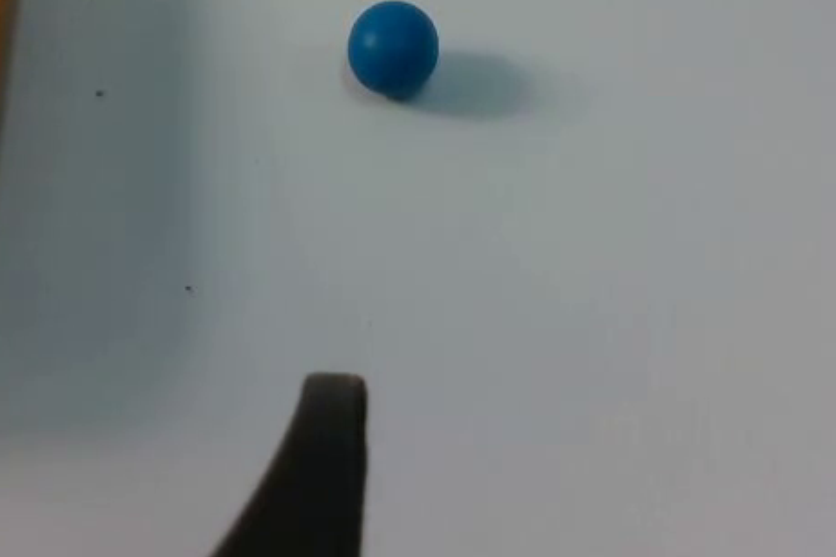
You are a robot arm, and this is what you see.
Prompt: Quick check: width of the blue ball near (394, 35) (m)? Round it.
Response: 0.04

